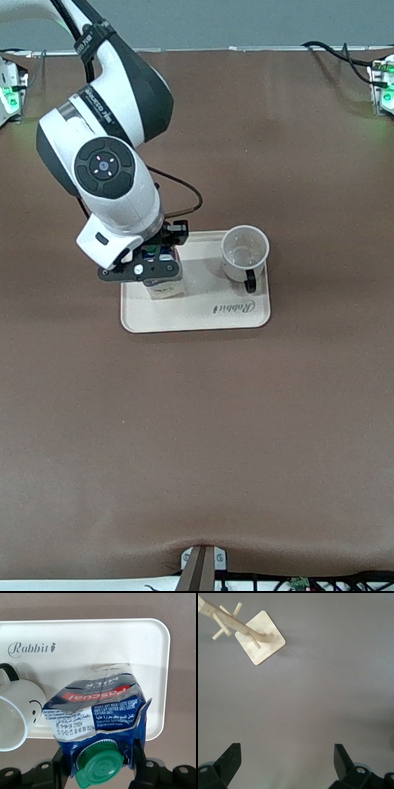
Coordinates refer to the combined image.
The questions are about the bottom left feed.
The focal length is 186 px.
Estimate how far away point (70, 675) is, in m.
0.33
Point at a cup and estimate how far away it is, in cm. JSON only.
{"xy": [3, 717], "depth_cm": 31.5}
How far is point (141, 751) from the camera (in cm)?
13.3
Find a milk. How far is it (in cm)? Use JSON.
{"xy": [96, 717], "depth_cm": 12.3}
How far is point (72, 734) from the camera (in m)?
0.12
